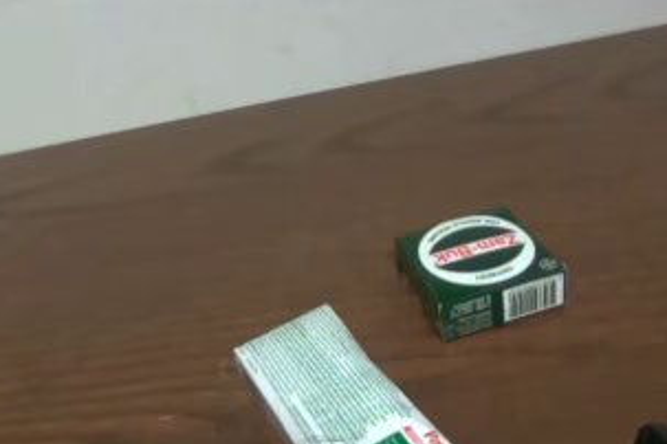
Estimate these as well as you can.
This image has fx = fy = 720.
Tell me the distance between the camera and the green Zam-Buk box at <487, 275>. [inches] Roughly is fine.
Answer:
Roughly 13 inches from the viewpoint.
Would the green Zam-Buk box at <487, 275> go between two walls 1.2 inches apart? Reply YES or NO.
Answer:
NO
